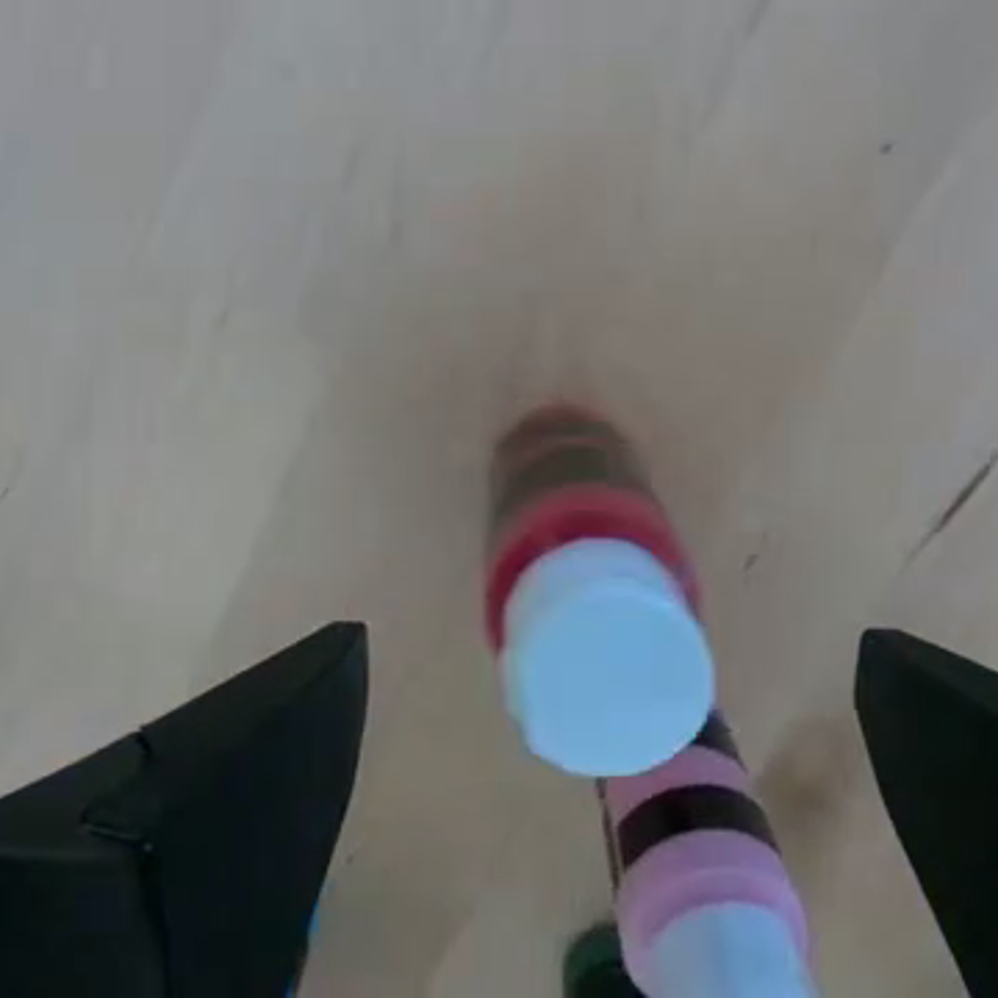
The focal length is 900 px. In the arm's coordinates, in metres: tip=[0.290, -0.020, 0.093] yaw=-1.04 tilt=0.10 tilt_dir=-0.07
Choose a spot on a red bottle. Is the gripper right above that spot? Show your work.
Red bottle: at (594, 636)
Where the gripper would land: (604, 648)
Gap right in the picture ~ -0.001 m
Gap up in the picture ~ 0.002 m
Picture right, in the arm's axes = (cos(yaw), sin(yaw)) = (cos(-1.04), sin(-1.04)) = (0.506, -0.862)
Picture up, in the arm's axes = (-sin(yaw), cos(yaw)) = (0.862, 0.506)
Move = gap right * picture right + gap up * picture up = -0.001 * (0.506, -0.862) + 0.002 * (0.862, 0.506) = (0.001, 0.002) m
Goal = tip + move = (0.290, -0.020) + (0.001, 0.002) = (0.291, -0.018) m
Length of the move = sqrt(0.001**2 + 0.002**2) = 0.002 m
Lined up (within 0.02 m)? 0.002 < 0.02, so yes
